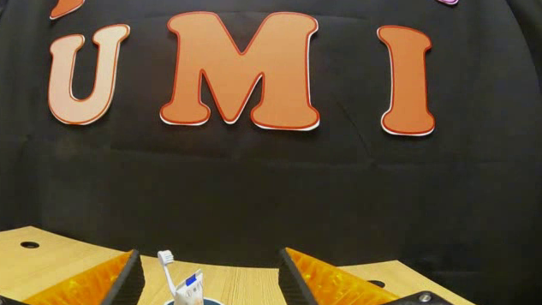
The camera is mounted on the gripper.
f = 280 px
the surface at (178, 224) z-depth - 0.636 m
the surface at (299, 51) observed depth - 0.593 m
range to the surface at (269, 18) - 0.597 m
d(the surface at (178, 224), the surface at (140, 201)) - 0.119 m
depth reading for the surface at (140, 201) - 0.634 m
